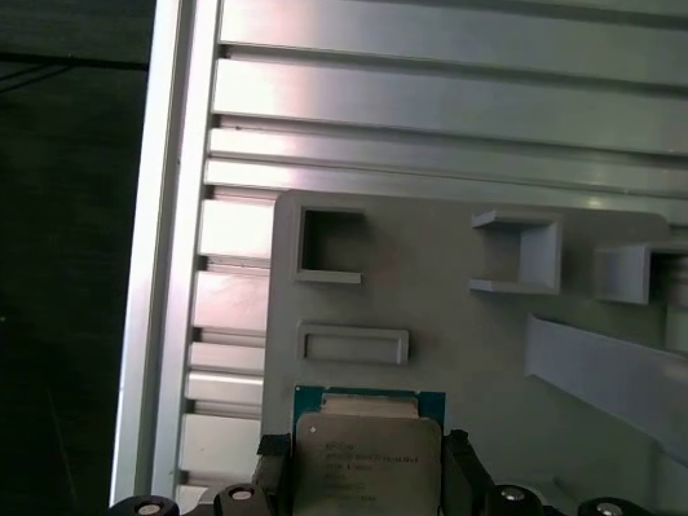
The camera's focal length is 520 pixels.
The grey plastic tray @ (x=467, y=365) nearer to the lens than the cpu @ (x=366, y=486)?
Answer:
no
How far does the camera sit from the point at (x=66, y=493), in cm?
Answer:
110.3
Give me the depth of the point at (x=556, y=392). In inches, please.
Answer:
11.1
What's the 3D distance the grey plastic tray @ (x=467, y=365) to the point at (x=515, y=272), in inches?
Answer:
2.2
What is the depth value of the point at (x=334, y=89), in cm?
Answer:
28.7
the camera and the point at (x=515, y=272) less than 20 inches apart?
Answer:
yes
